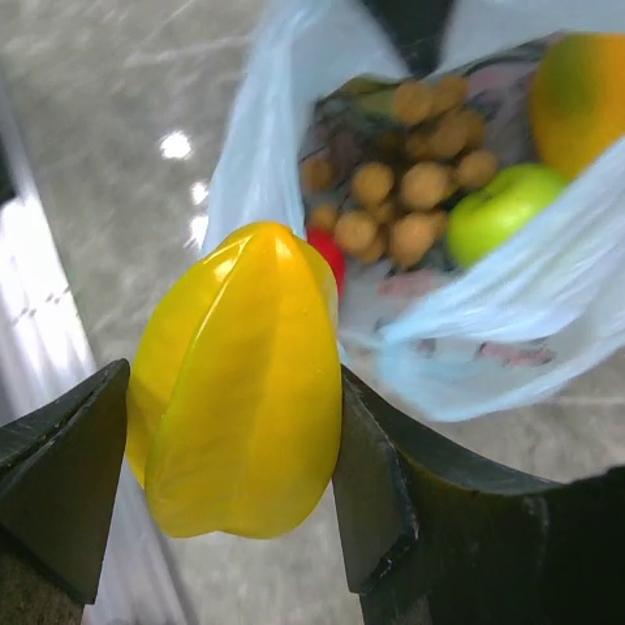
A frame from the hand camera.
(1) Does the yellow star fruit measure wider than 8 centimeters across?
A: No B: Yes
Solution: A
(2) How far into the scene is the yellow star fruit, counting from the camera?
A: 21.6 centimeters B: 11.7 centimeters
Solution: B
(3) Estimate the distance that separates the yellow star fruit at (241,378) and the green apple at (501,211).
A: 15.2 centimeters B: 25.9 centimeters
Solution: B
(4) What's the z-distance of the green apple from the camera?
A: 30.8 centimeters B: 10.4 centimeters C: 6.1 centimeters D: 17.9 centimeters
Solution: A
